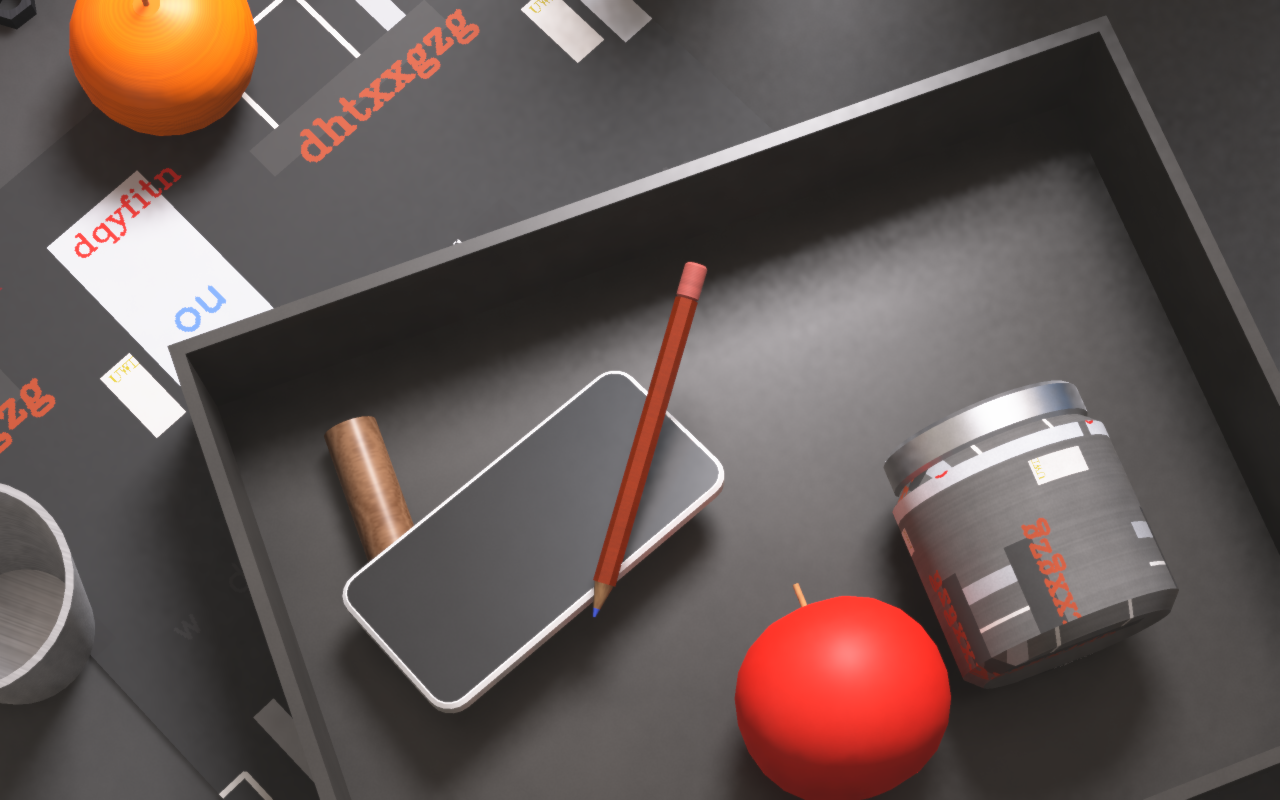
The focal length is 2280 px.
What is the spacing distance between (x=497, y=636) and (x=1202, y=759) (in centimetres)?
28.7

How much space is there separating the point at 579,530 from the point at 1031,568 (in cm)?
18.0

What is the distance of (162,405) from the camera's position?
95.6 centimetres

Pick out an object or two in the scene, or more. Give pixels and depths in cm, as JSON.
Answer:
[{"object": "phone", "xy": [525, 544], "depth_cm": 90.3}, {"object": "cylinder", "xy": [369, 483], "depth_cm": 92.1}]

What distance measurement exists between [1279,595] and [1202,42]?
251mm

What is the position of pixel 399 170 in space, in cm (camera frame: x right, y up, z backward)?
(-10.4, 10.0, -98.7)

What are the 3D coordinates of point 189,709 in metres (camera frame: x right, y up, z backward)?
(-0.182, -0.125, -0.919)

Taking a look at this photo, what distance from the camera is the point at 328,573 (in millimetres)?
933

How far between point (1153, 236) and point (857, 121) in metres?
0.137

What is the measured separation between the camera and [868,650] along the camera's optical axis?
843mm

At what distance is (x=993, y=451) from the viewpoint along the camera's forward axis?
857 mm

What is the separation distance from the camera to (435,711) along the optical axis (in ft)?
3.007

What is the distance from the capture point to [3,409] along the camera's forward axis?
95.6cm

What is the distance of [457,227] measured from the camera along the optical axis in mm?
980

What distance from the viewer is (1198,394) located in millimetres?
956

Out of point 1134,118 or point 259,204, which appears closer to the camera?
point 1134,118

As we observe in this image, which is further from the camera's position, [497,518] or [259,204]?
[259,204]
